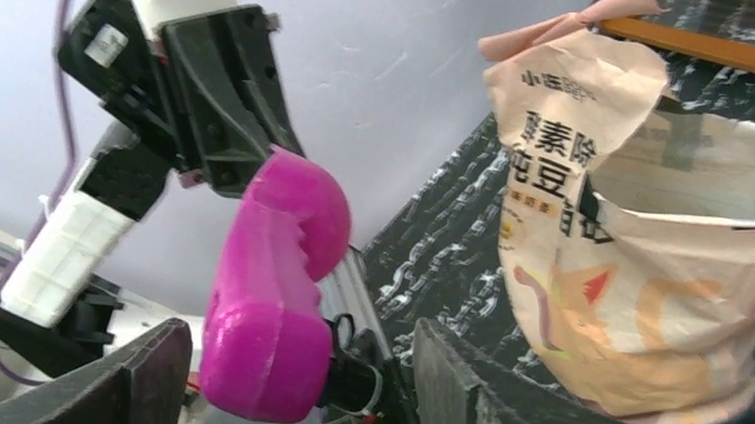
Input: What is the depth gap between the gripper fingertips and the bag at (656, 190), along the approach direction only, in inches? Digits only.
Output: 7.9
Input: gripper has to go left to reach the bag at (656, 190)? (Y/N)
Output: N
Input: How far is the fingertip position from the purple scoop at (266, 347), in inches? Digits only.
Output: 2.0
